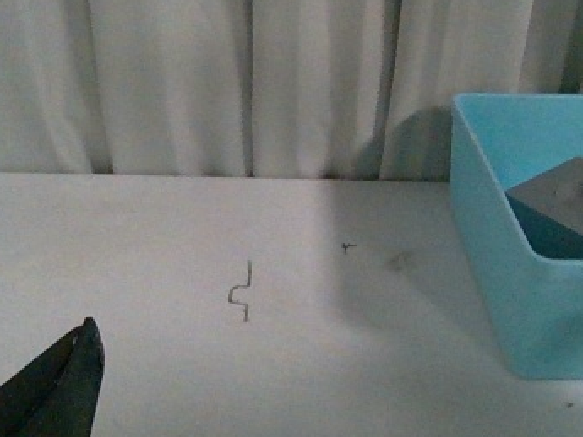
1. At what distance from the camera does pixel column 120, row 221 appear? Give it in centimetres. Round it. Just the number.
58
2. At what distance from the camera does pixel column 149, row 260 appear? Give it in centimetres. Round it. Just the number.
54
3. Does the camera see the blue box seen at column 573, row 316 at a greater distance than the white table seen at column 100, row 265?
No
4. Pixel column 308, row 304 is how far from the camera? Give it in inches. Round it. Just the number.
20
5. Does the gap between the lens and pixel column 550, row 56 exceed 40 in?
No
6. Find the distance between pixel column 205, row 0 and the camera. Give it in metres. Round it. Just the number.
0.54
